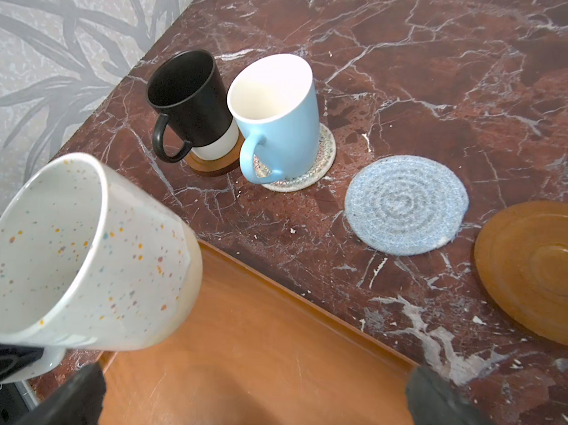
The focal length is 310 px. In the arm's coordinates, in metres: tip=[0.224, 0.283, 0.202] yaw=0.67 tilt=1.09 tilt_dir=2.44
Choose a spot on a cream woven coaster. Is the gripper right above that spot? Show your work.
Cream woven coaster: pixel (321, 156)
Going straight down, the gripper lands at: (332, 405)
Offset right in the picture: about 0.024 m (as if seen from straight overhead; perspective puts the point's pixel left of the landing spot)
Offset up in the picture: about 0.232 m
Picture right, in the arm's axes = (cos(yaw), sin(yaw)) = (cos(0.67), sin(0.67)) = (0.784, 0.621)
Picture up, in the arm's axes = (-sin(yaw), cos(yaw)) = (-0.621, 0.784)
Move = offset right * picture right + offset up * picture up = 0.024 * (0.784, 0.621) + 0.232 * (-0.621, 0.784) = (-0.125, 0.197) m
New position = tip + move = (0.224, 0.283) + (-0.125, 0.197) = (0.099, 0.480) m
Length of the move = sqrt((-0.125)^2 + 0.197^2) = 0.233 m
Lined up (within 0.02 m)? 0.233 >= 0.02, so no
